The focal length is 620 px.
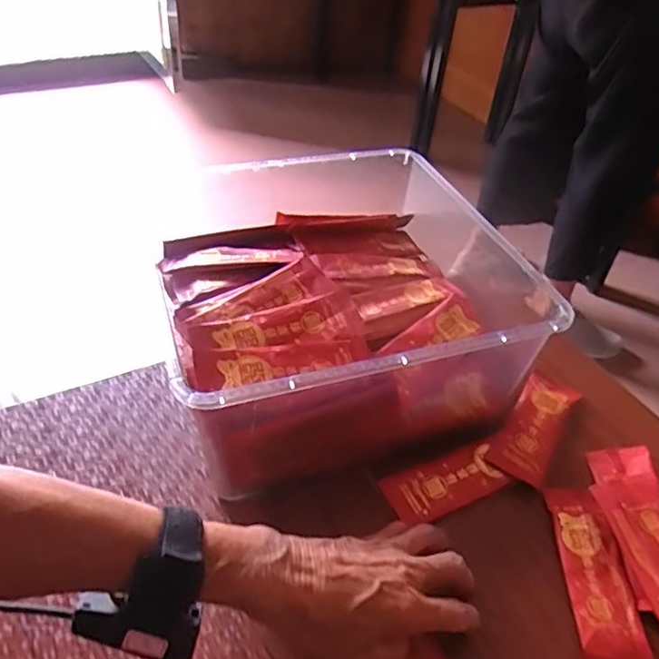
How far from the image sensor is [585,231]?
49.51 inches

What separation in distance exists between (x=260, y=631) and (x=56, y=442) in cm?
22.9

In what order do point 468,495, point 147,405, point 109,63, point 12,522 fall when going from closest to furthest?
point 12,522, point 468,495, point 147,405, point 109,63

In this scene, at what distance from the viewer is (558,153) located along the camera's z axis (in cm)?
134.0

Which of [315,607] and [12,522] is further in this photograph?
[315,607]

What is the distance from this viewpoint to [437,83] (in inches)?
77.71

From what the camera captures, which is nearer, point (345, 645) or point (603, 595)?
point (345, 645)

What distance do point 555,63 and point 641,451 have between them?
97.3 cm

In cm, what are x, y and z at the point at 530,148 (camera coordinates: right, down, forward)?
(44.9, -40.5, 135.9)

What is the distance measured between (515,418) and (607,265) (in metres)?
1.21

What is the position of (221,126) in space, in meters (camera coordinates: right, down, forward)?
(-0.420, -0.787, 2.373)

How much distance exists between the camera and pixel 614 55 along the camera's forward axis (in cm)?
106.6

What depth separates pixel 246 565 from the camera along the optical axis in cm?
34.4

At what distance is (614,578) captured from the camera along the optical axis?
44.9 centimetres

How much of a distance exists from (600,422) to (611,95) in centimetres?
78.5

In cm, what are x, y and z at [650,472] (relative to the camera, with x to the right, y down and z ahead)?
(25.9, 11.5, 49.9)

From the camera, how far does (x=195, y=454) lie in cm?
51.2

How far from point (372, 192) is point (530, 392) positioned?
26.8cm

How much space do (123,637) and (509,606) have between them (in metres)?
0.25

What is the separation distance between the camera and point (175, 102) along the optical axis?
215.2cm

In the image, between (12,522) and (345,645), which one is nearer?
(12,522)

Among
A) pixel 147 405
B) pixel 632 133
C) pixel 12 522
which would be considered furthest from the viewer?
pixel 632 133

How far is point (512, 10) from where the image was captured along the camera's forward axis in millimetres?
2032
